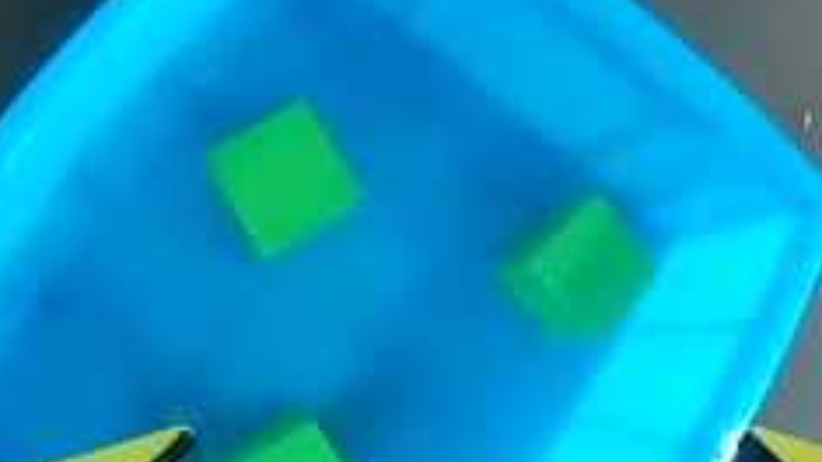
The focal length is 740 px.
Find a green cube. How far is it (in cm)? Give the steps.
Position in the image: (281, 173)
Endpoints: (231, 210), (335, 151)
Size in pixels = √((335 − 231)² + (210 − 151)²) = 120 px
Actual size ≈ 2.9 cm
Depth = focal length × actual size / size in pixels = 740 × 2.9 / 120 = 17.9 cm
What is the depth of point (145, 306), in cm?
18.3
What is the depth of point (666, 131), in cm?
19.5
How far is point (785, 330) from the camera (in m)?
0.17
